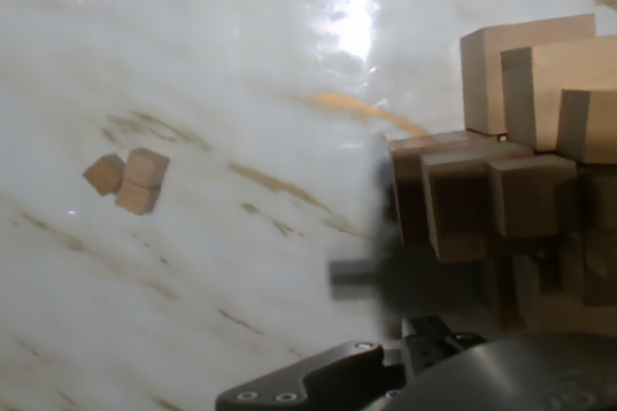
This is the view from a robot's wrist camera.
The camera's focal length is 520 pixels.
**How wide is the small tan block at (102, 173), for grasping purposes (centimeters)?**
2.6

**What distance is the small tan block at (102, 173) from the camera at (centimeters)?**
34.6

